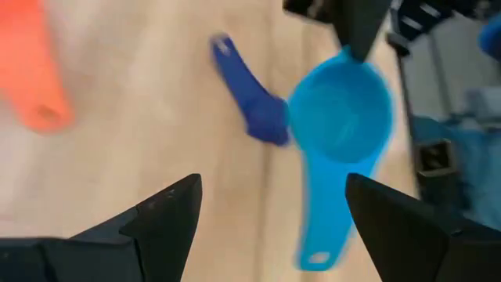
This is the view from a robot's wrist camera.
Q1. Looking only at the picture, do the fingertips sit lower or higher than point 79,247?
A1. higher

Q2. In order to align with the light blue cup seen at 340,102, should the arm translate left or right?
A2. right

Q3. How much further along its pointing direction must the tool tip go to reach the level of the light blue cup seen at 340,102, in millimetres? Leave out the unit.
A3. 70

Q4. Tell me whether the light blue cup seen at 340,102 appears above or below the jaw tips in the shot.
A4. above

